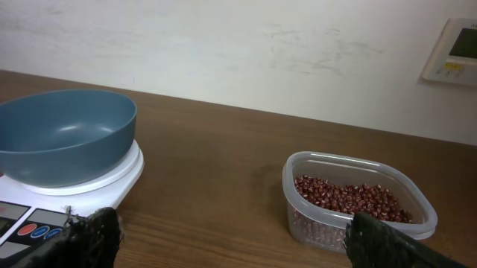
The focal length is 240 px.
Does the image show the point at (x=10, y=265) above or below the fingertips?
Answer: below
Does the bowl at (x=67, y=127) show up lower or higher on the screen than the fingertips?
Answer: higher
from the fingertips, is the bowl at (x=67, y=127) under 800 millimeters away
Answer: yep
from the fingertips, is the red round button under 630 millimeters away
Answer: yep
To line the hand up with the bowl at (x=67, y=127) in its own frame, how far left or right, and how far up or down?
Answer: 254 millimeters to the left / 69 millimeters down
